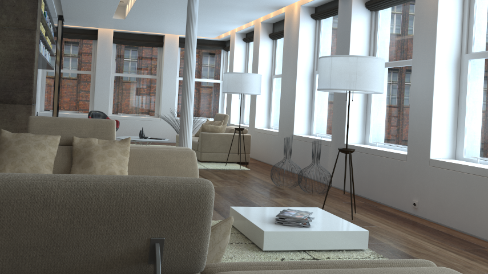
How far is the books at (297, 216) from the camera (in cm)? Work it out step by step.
Endpoints: (276, 215), (313, 219)
Actual size ~ 31.3 cm
Size in pixels = sqrt((313 - 276)**2 + (219 - 215)**2) = 37 px
Focal length ~ 510 px
Depth = focal length * actual size / size in pixels = 510 * 31.3 / 37 = 431.4 cm
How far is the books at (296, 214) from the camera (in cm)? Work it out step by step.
Endpoints: (279, 213), (311, 215)
Actual size ~ 27.1 cm
Size in pixels = sqrt((311 - 279)**2 + (215 - 213)**2) = 32 px
Depth = focal length * actual size / size in pixels = 510 * 27.1 / 32 = 431.9 cm
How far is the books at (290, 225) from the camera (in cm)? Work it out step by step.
Endpoints: (274, 224), (307, 227)
Actual size ~ 27.4 cm
Size in pixels = sqrt((307 - 274)**2 + (227 - 224)**2) = 33 px
Depth = focal length * actual size / size in pixels = 510 * 27.4 / 33 = 423.5 cm
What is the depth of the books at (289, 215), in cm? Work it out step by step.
Endpoints: (276, 215), (306, 217)
Actual size ~ 25.4 cm
Size in pixels = sqrt((306 - 276)**2 + (217 - 215)**2) = 30 px
Depth = focal length * actual size / size in pixels = 510 * 25.4 / 30 = 431.8 cm
